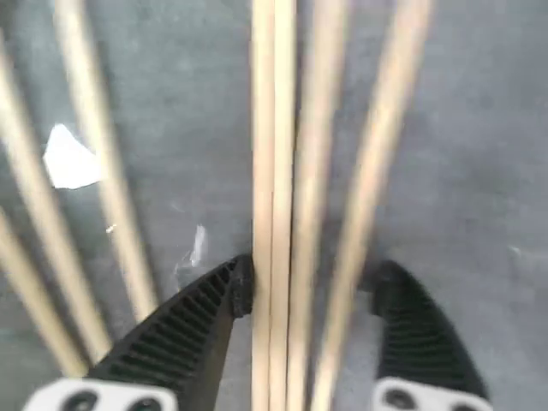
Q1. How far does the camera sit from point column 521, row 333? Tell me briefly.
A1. The range from the camera to point column 521, row 333 is 118 mm.

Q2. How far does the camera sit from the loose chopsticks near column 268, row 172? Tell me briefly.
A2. The range from the camera to the loose chopsticks near column 268, row 172 is 108 mm.

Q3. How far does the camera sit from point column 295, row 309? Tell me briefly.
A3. The range from the camera to point column 295, row 309 is 119 mm.

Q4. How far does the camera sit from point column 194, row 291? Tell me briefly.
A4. The range from the camera to point column 194, row 291 is 102 mm.

